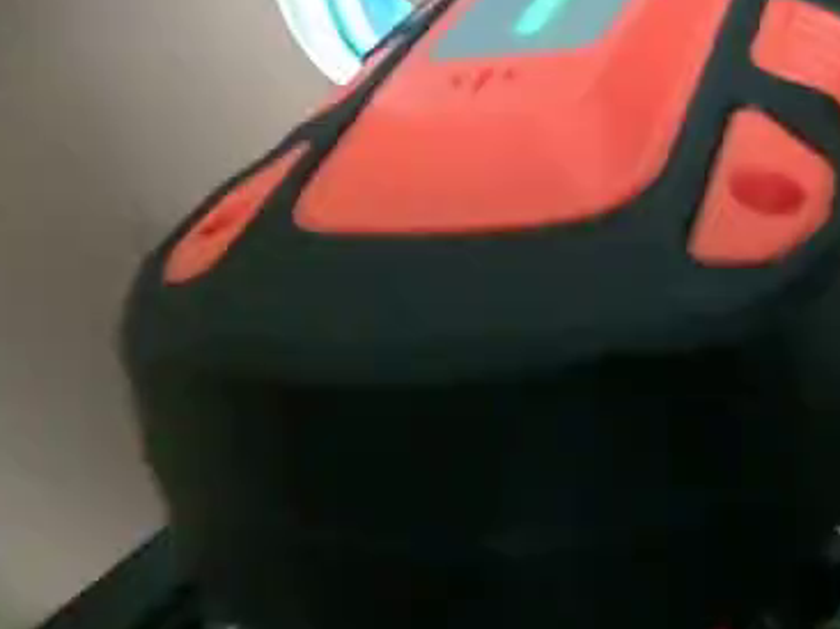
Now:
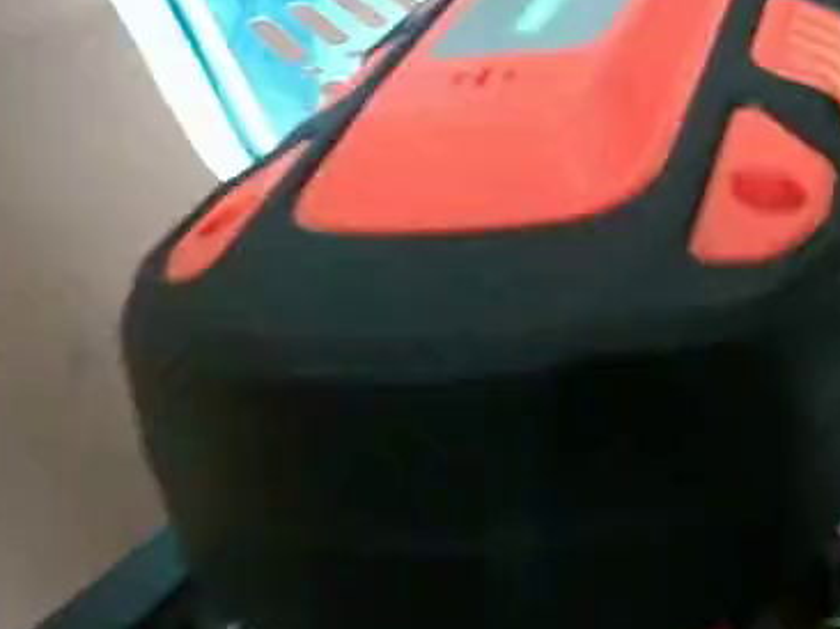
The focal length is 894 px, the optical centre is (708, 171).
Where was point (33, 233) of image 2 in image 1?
[110, 109]
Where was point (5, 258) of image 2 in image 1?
[83, 131]
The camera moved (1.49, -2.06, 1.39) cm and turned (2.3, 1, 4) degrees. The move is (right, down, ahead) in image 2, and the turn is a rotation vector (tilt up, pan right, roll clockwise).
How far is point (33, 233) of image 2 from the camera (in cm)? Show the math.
Same point in image 1: (110, 109)
Lens distortion: too large to triangulate
Depth ≈ 39.8 cm
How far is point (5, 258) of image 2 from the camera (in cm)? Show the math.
Same point in image 1: (83, 131)
Lens distortion: too large to triangulate
Depth ≈ 39.4 cm
